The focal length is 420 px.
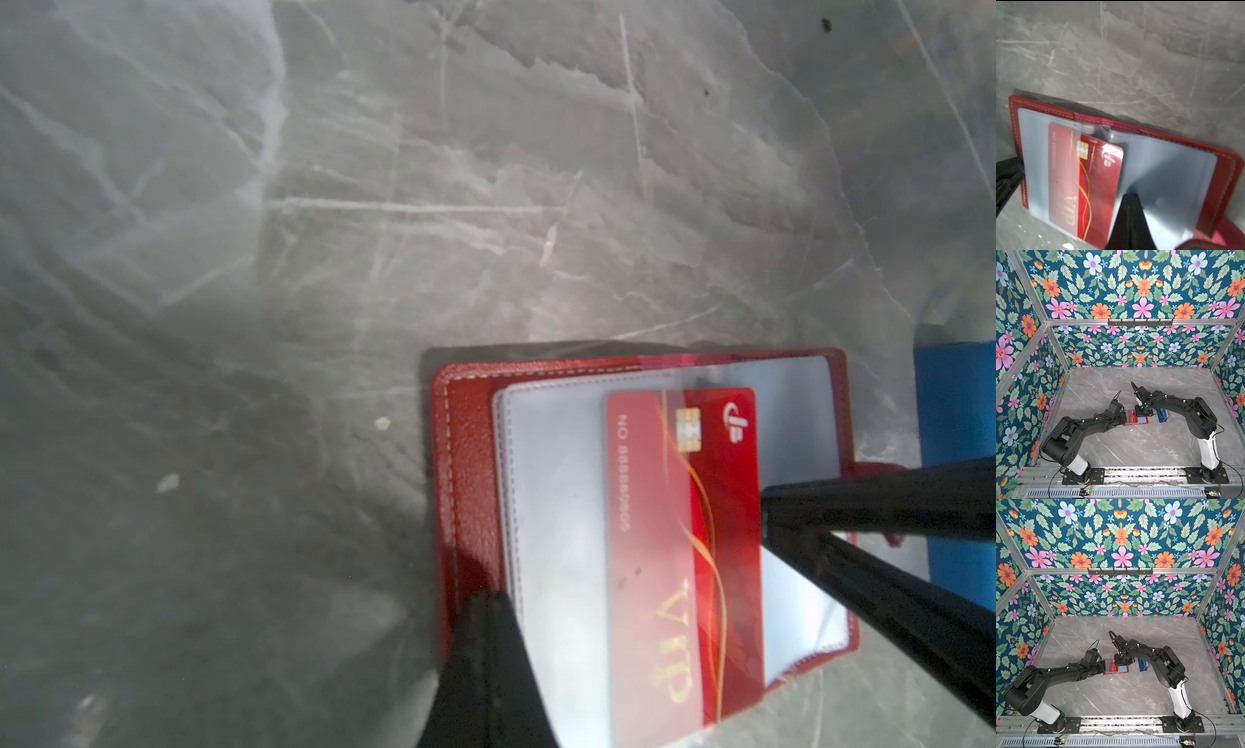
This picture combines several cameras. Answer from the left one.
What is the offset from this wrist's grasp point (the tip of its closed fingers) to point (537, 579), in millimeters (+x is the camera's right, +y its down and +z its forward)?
(11, -6, 4)

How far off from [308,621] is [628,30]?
166 mm

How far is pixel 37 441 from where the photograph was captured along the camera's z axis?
67mm

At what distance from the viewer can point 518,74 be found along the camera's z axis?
108 millimetres

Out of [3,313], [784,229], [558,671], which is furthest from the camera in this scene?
[784,229]

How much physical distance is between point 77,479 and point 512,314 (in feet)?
0.288

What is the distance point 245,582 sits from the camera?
0.258ft

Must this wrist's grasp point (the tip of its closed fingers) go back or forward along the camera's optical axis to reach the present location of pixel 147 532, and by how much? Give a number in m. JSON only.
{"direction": "back", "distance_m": 0.021}

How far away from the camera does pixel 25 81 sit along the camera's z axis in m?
0.069

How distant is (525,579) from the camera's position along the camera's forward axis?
0.097 m

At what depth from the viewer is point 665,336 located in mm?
125

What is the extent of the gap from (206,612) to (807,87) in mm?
239

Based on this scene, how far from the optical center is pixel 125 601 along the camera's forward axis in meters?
0.071

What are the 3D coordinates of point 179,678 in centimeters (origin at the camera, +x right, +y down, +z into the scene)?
(-5.7, 5.1, 7.4)

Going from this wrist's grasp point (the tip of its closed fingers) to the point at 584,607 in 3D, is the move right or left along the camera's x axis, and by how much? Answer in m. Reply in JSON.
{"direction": "right", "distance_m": 0.023}

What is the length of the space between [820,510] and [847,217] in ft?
0.400

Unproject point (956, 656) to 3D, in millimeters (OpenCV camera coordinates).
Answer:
(98, 56, 90)

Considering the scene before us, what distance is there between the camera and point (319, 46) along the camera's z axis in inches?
3.47

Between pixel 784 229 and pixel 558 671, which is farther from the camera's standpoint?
pixel 784 229

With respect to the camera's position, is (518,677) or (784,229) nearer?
(518,677)

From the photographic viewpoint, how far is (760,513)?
0.124 metres

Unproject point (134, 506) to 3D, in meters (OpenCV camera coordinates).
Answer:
(-0.064, 0.022, 0.072)

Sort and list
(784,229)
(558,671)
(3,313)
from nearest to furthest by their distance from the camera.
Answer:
(3,313) → (558,671) → (784,229)

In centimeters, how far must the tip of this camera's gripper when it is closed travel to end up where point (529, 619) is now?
1.0

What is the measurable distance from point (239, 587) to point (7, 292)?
0.197ft

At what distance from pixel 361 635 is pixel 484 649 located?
2.9 cm
